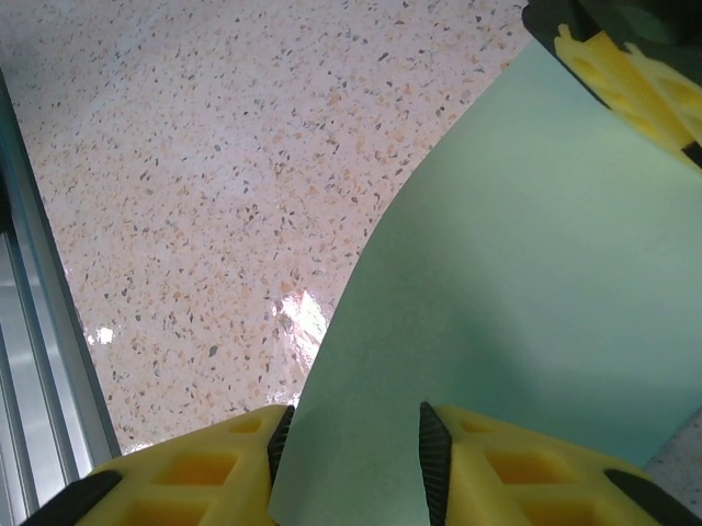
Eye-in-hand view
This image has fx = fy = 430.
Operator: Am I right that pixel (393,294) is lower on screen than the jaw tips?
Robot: No.
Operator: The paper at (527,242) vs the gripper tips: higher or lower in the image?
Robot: In the image, the paper at (527,242) appears higher than the gripper tips.
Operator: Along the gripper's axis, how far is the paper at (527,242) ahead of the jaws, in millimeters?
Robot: Estimated 49 mm.
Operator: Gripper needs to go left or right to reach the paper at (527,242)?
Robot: Right.
